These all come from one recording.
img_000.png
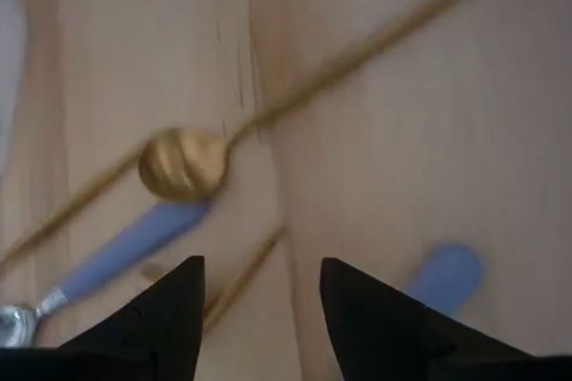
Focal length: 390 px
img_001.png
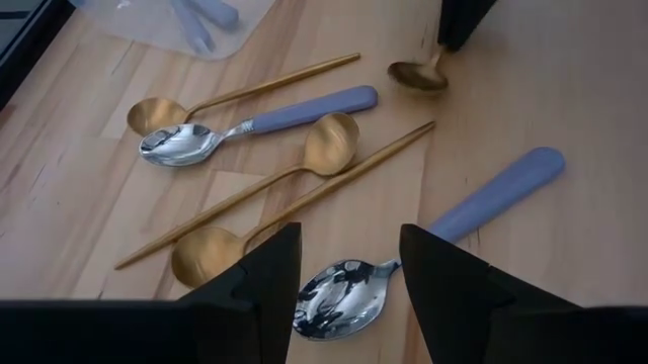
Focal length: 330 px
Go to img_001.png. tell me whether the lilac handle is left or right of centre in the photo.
Right.

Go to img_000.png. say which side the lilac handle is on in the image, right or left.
Left.

